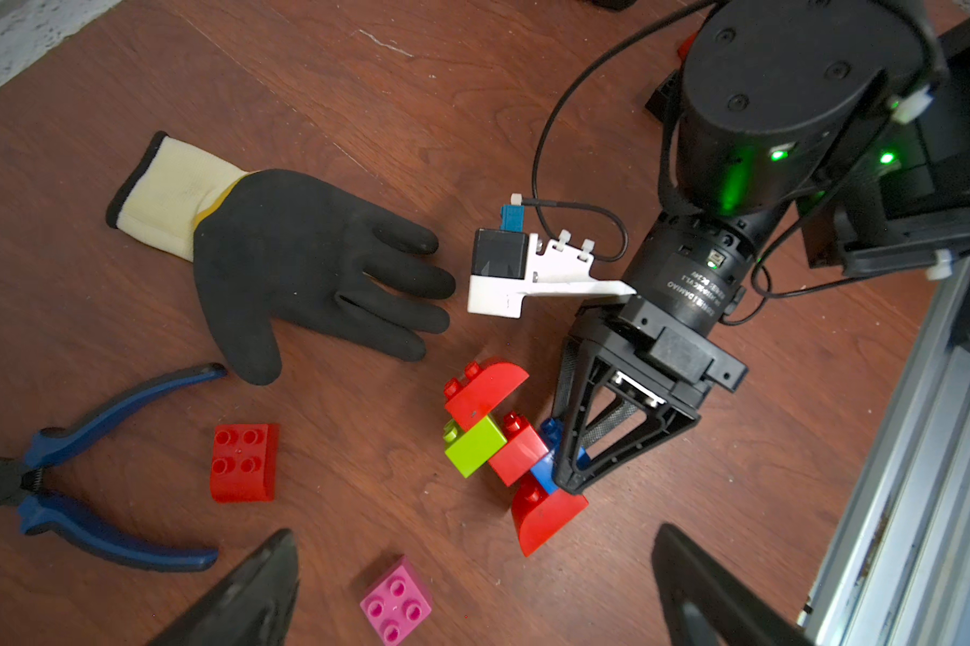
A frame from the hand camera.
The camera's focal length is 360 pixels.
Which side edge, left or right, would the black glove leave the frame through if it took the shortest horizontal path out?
left
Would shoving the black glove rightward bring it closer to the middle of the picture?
yes
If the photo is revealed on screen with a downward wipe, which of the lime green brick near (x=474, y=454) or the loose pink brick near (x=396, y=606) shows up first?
the lime green brick
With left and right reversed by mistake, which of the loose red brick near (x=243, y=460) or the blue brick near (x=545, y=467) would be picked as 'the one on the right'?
the loose red brick
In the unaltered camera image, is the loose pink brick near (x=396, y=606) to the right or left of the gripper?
left
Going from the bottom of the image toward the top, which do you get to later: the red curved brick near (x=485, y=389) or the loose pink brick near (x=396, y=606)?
the red curved brick
